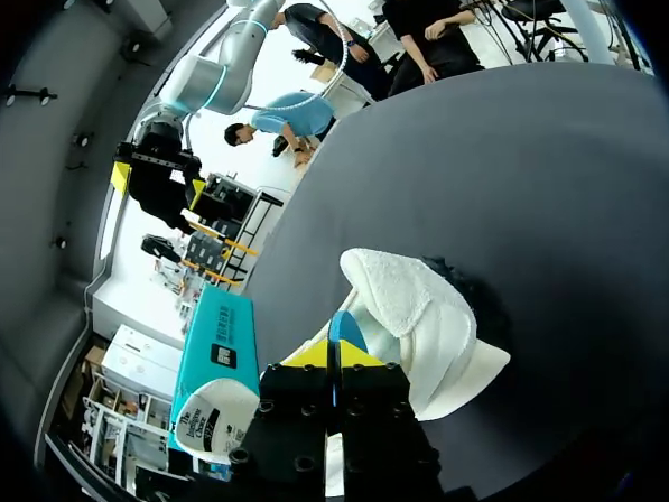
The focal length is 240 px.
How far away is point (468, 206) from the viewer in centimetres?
19.5

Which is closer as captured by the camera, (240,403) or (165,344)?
(240,403)

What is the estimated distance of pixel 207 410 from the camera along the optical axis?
0.114 m

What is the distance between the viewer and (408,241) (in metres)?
0.248

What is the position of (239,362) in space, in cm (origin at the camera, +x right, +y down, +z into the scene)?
(-19.7, 23.0, 42.3)

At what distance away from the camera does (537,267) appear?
120 mm

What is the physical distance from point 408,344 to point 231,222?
2743 mm

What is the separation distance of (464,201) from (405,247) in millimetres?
81

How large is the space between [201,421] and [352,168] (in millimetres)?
480

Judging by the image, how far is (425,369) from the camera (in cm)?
8.8

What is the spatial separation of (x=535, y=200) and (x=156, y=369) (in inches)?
134.18

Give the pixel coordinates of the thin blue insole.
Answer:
(346, 328)

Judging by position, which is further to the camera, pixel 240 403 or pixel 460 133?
pixel 460 133

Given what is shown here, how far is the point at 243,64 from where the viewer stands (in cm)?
35.0

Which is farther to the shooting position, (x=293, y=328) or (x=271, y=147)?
(x=271, y=147)

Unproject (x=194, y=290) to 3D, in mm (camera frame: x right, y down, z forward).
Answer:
(-2055, 584, 3010)

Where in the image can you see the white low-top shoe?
[428,313]

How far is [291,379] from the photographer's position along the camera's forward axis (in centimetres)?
7.4

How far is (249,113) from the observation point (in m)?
2.464
